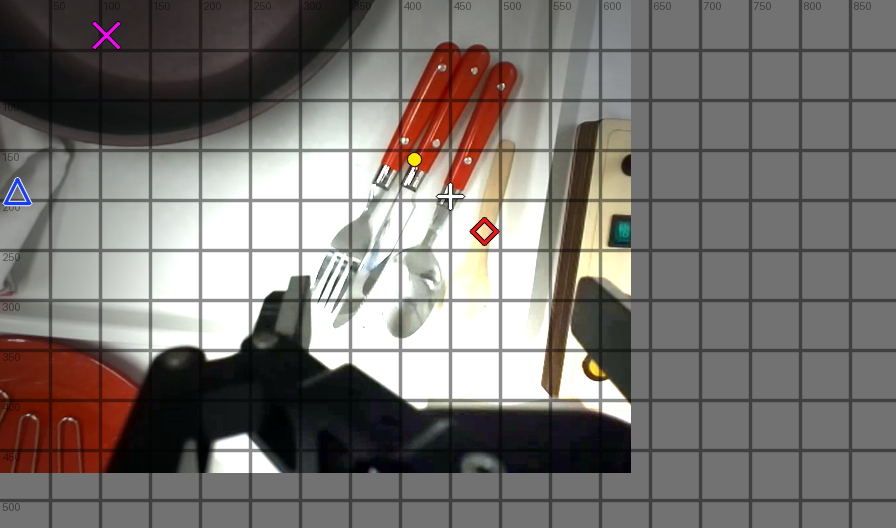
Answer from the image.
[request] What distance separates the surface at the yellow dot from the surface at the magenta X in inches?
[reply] Approximately 8.4 in
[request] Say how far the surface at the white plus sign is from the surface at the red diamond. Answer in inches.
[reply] Approximately 1.3 in
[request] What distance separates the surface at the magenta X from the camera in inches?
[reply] Approximately 12.7 in
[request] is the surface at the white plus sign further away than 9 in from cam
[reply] Yes
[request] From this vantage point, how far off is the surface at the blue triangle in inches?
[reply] Approximately 13.1 in
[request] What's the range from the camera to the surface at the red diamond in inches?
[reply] Approximately 12.5 in
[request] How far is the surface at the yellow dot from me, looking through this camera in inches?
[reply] Approximately 12.3 in
